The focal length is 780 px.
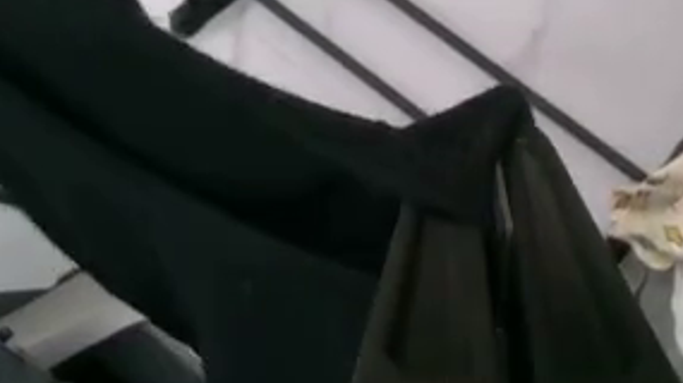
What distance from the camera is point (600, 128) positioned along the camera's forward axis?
1165 mm

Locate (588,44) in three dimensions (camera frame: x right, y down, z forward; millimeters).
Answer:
(402, -240, 1225)

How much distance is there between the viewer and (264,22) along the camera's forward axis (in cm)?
122.8

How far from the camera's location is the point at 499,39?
1.226 metres

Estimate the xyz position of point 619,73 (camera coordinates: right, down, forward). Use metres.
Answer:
(0.447, -0.190, 1.205)

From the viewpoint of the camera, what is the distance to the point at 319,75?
3.913 ft

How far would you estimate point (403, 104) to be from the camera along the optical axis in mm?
1170

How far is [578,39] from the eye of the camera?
4.031 ft

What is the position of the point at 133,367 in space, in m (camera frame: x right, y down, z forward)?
(-0.198, 0.168, 0.774)

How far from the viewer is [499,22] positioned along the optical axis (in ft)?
4.063

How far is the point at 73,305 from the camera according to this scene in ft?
2.593

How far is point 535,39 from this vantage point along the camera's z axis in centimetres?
122.7
